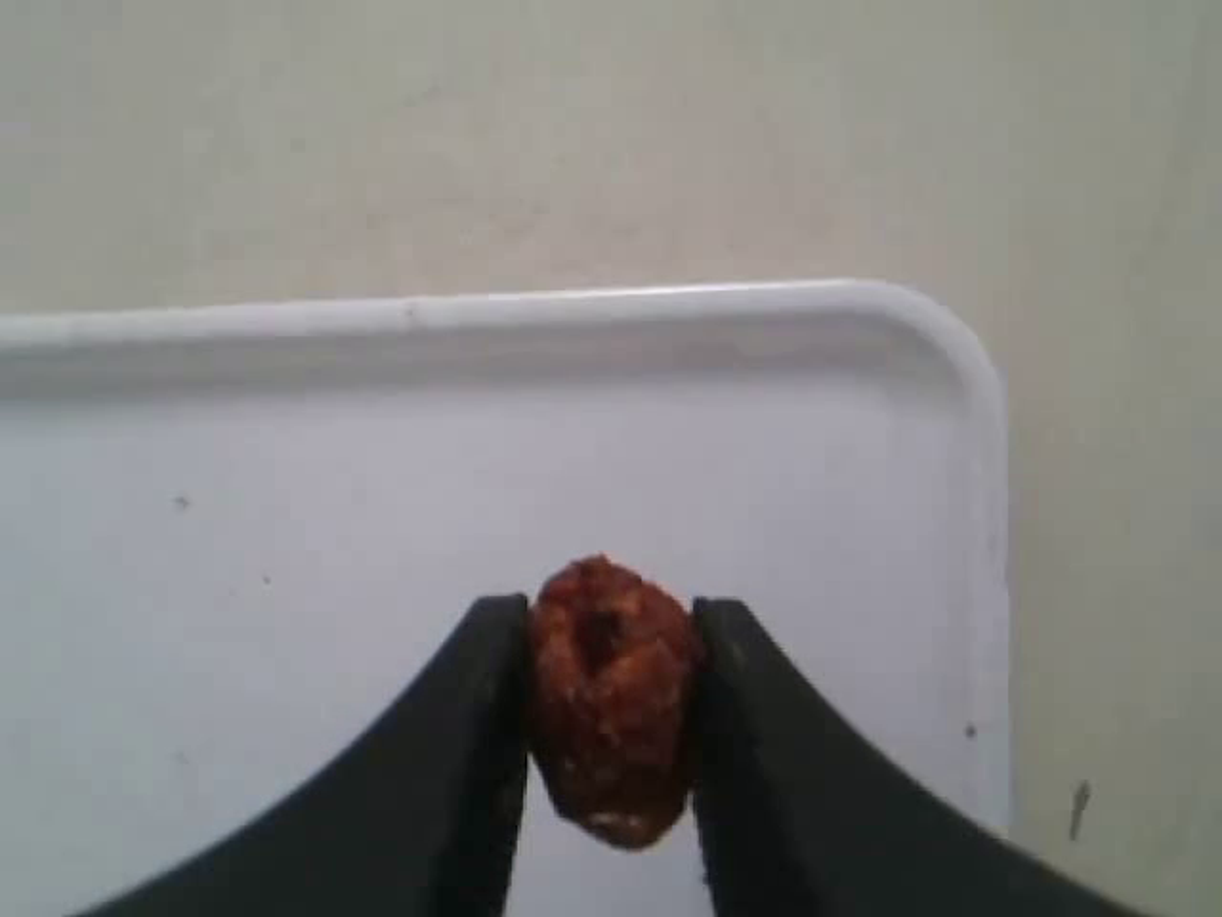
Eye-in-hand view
1. To push the white plastic tray @ (260, 501) out of the shot without it ever being centred, should the camera turn left or right?
right
2. If I pad the canvas so the white plastic tray @ (260, 501) ends up centred, which side needs no padding, right or left?
right
